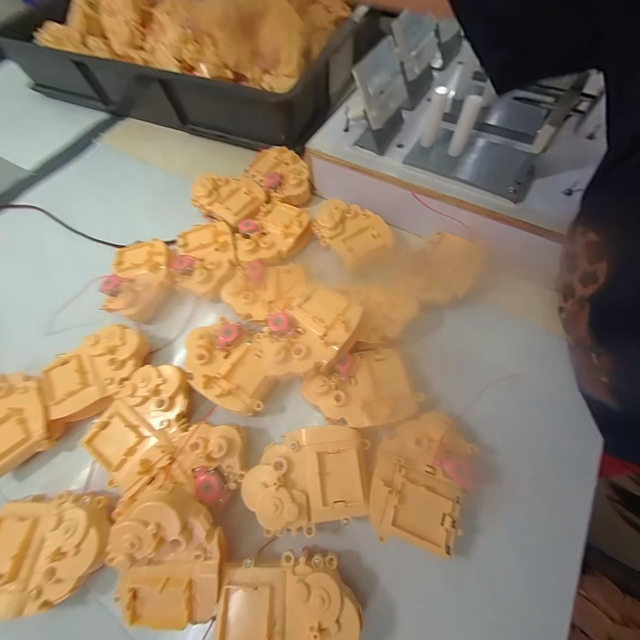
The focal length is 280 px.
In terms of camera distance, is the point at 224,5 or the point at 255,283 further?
the point at 224,5

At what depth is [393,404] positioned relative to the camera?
247 millimetres

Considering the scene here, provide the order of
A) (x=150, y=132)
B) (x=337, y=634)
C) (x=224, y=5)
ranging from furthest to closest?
(x=150, y=132) → (x=224, y=5) → (x=337, y=634)

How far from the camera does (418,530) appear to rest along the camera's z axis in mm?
208

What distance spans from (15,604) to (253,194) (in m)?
0.423

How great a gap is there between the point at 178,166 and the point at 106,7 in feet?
0.921

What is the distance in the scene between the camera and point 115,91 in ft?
1.607

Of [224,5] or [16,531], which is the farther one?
[224,5]

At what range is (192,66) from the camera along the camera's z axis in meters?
0.435

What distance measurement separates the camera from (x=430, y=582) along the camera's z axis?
0.729 ft

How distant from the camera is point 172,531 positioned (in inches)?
7.40

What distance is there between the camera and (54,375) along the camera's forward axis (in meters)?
0.277

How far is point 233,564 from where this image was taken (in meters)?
0.212

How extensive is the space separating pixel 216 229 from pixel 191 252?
4.2 centimetres

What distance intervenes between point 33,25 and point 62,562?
0.830 m

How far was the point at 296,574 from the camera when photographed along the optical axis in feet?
0.645

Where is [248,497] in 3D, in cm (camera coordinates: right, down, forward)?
(-5.5, 13.7, 21.7)

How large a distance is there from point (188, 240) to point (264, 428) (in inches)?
9.38

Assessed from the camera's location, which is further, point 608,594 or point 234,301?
point 608,594

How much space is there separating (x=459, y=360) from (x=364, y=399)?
0.491 ft

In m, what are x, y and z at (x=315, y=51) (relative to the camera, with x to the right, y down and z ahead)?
(-0.007, -0.413, 0.434)

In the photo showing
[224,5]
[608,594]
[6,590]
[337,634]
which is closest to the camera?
[337,634]

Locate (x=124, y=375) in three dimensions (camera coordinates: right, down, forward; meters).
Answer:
(-0.191, 0.054, 0.276)
